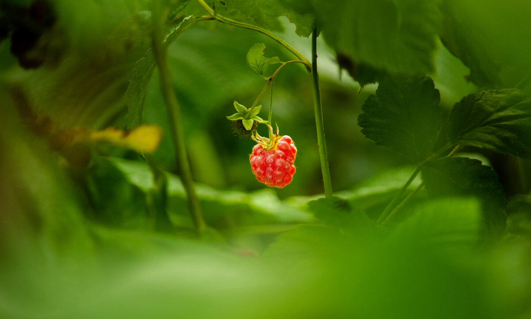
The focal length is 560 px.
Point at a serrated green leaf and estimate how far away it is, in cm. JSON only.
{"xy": [403, 116], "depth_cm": 19.0}
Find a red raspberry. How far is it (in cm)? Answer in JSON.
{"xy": [274, 163], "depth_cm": 22.6}
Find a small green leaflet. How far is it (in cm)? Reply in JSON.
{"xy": [145, 77], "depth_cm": 20.5}
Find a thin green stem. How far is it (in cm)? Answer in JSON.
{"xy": [320, 119], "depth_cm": 19.1}
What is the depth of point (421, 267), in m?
0.110
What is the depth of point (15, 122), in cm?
26.2
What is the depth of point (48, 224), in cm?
24.2
